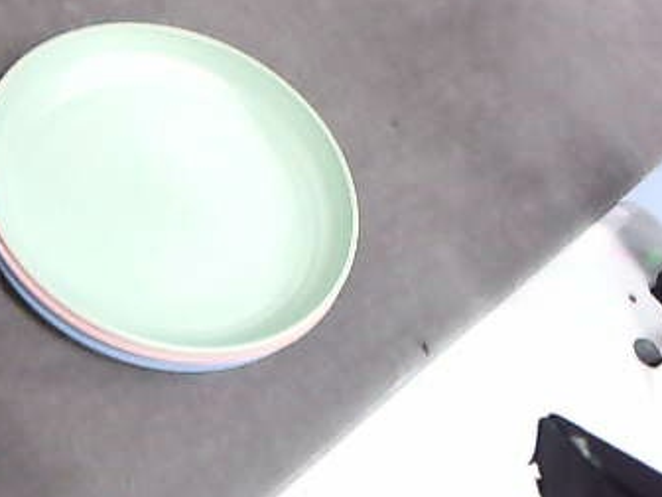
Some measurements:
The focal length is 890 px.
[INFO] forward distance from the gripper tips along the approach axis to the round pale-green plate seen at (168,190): 14.2 in
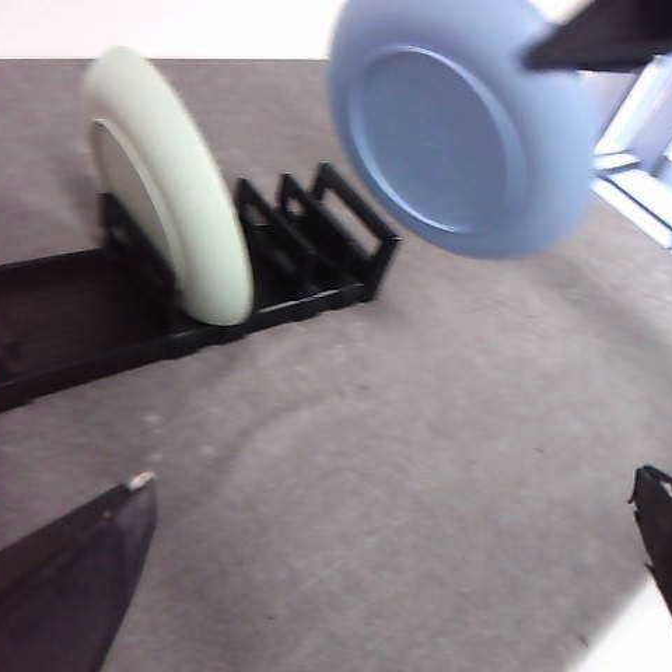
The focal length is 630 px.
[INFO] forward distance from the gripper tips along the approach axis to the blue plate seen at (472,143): 11.6 in
